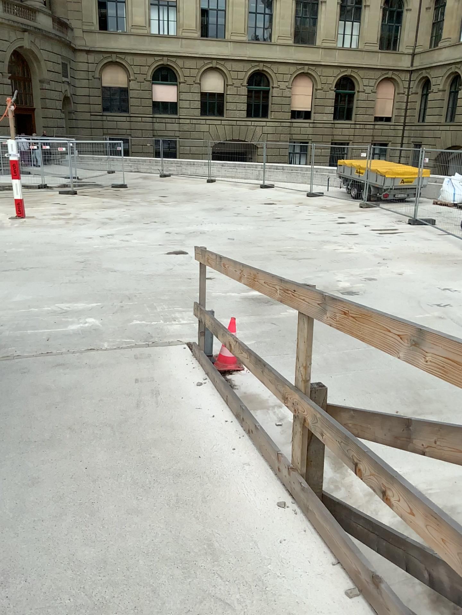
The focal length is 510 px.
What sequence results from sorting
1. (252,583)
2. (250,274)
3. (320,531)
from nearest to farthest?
(252,583) → (320,531) → (250,274)

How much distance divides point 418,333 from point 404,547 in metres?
0.91

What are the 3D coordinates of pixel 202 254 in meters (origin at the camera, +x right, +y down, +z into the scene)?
(-0.23, -0.40, 3.99)

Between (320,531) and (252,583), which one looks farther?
(320,531)

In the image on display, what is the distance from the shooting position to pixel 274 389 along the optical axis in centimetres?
260

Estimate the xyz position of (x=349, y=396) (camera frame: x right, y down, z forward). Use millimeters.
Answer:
(1018, 791, 4465)

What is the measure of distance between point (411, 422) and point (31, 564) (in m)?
1.63

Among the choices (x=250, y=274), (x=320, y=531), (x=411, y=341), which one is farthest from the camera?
(x=250, y=274)

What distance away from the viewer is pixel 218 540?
224 cm

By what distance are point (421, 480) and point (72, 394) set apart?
260 centimetres

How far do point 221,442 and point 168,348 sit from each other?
195cm

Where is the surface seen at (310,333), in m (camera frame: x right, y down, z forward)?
(0.36, 0.13, 2.33)

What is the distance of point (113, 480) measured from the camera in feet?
8.95

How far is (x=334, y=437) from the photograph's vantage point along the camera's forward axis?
205 centimetres

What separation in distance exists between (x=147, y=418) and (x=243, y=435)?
0.70m

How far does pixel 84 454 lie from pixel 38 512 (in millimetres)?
567

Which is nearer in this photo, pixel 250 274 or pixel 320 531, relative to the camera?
pixel 320 531

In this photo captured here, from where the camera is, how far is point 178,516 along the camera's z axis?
7.93 feet

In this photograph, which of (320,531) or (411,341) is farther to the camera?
(320,531)

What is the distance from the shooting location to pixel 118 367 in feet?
14.7

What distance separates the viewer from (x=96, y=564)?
210 cm

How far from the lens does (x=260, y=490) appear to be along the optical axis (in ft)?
8.65

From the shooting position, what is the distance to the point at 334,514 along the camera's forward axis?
7.43ft
